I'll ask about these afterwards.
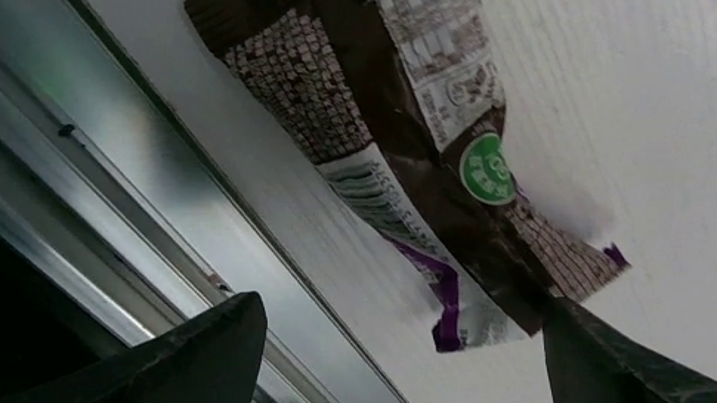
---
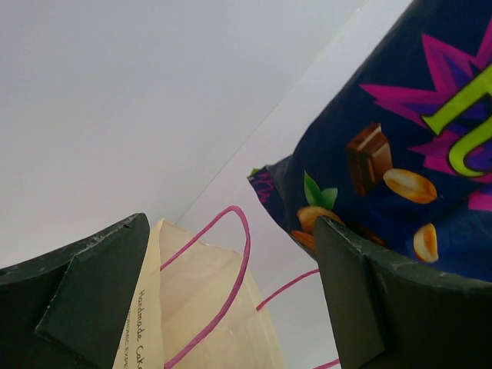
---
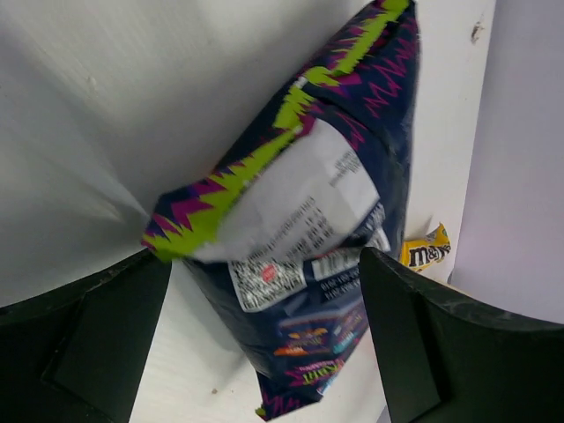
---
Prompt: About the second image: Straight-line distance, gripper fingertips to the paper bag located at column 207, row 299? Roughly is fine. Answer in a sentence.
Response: The distance separating the paper bag located at column 207, row 299 from the fingertips is 22 cm.

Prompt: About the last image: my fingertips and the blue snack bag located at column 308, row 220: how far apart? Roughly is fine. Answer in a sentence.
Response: The gap from the gripper tips to the blue snack bag located at column 308, row 220 is around 3 cm.

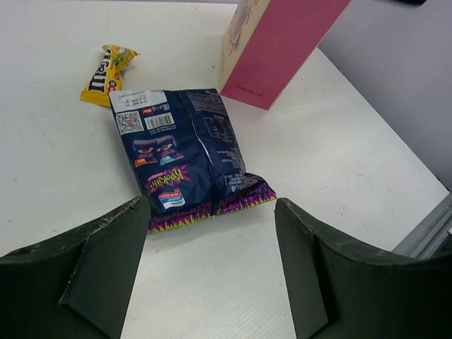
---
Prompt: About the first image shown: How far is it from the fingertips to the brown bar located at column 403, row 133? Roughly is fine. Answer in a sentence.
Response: The gap from the gripper tips to the brown bar located at column 403, row 133 is around 5 cm.

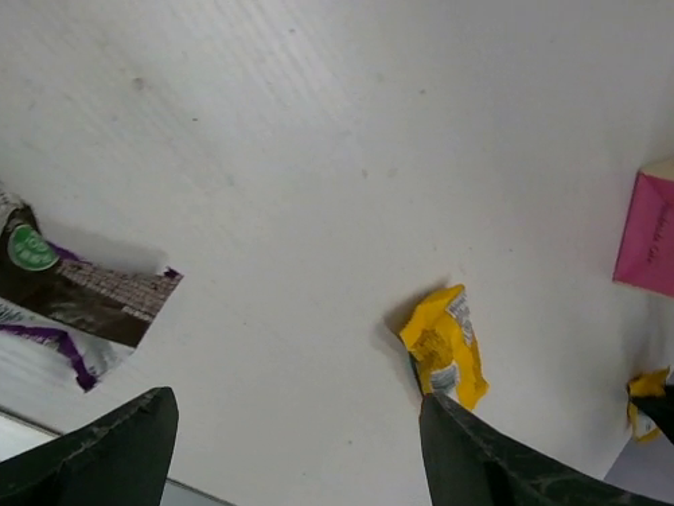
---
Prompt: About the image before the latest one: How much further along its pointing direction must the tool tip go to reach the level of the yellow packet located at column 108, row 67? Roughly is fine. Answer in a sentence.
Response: The fingertips would draw level with the yellow packet located at column 108, row 67 after a forward move of 31 cm.

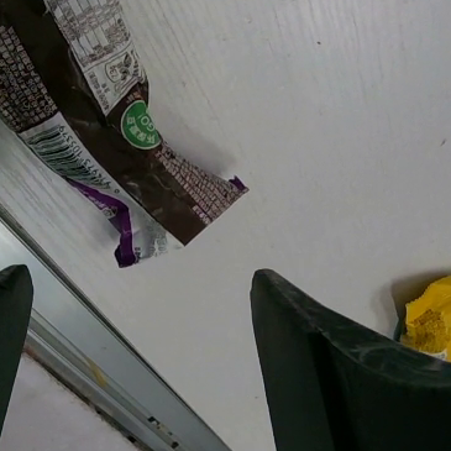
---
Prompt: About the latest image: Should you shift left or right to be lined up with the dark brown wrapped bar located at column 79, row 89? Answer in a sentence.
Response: The dark brown wrapped bar located at column 79, row 89 is positioned to the gripper's left.

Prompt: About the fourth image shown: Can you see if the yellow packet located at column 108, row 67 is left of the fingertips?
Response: Yep.

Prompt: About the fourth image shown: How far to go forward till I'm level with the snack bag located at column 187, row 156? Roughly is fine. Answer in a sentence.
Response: The approach-axis offset between the TCP and the snack bag located at column 187, row 156 is 16 cm.

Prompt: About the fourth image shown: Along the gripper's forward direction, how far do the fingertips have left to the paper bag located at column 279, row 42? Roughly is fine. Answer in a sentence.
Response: The axial distance from the jaws to the paper bag located at column 279, row 42 is 36 cm.

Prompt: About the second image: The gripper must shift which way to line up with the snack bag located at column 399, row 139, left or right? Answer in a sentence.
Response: Compared with the jaws, the snack bag located at column 399, row 139 is off to the right.

